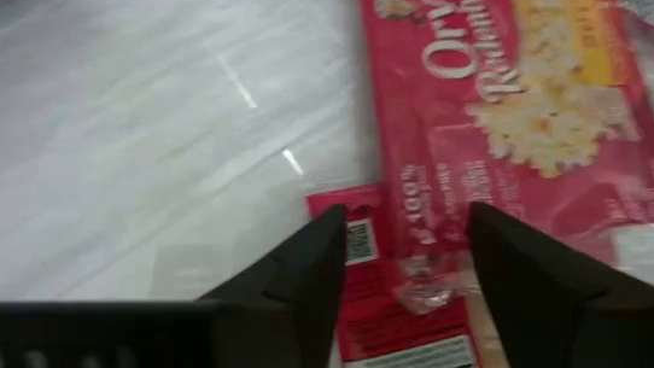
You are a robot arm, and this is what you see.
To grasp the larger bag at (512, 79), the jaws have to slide right.
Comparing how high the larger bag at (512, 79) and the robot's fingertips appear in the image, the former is higher.
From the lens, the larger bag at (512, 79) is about 14.4 centimetres away.
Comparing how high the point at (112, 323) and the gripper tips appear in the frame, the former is lower.
